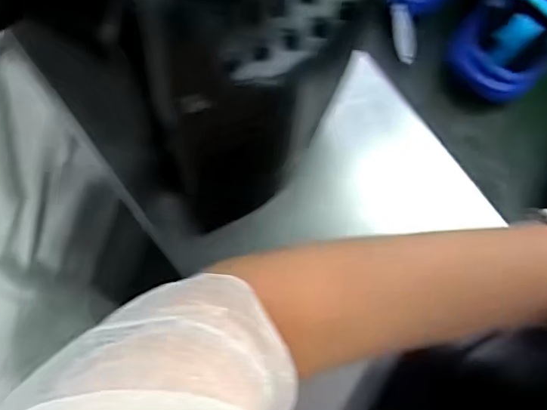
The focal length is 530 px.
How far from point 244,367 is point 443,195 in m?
0.307

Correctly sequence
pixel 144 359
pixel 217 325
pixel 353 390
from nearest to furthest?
pixel 144 359
pixel 217 325
pixel 353 390

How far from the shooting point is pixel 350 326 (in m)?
0.250

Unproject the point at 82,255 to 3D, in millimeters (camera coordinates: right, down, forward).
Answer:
(-206, 56, 570)

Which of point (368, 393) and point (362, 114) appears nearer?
point (368, 393)

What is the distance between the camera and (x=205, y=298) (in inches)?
9.30

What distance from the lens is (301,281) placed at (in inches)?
10.08

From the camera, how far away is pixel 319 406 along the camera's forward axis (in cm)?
41.5

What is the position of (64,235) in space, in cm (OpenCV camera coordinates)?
(-22.2, 3.5, 56.2)

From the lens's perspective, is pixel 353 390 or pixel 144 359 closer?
pixel 144 359

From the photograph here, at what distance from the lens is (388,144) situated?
1.562 ft

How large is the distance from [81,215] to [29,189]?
0.069m

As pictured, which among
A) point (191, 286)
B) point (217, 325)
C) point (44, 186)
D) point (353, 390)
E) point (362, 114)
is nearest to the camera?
point (217, 325)

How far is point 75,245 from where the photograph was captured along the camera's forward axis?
56.7cm

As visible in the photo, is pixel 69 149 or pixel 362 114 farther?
pixel 69 149

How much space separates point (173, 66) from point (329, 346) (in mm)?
147

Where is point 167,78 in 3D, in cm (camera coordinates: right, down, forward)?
(-4.7, -5.5, 24.2)

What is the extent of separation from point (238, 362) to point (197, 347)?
1.9 cm

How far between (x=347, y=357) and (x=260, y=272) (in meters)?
0.058

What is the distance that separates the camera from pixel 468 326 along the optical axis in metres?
0.245

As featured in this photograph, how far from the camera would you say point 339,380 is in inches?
16.57

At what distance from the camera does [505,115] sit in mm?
498

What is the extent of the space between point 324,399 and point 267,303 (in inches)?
7.80
